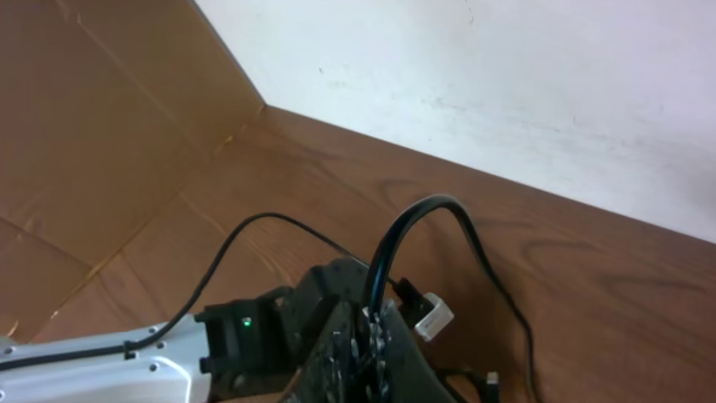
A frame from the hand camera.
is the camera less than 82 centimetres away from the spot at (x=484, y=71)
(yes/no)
yes
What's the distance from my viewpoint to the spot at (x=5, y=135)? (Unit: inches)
29.0 inches
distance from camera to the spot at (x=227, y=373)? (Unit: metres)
0.323 metres
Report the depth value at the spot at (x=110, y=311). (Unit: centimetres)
85.9 centimetres
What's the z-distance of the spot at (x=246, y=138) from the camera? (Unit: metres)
1.065 metres
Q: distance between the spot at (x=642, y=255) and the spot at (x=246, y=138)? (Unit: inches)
35.7 inches
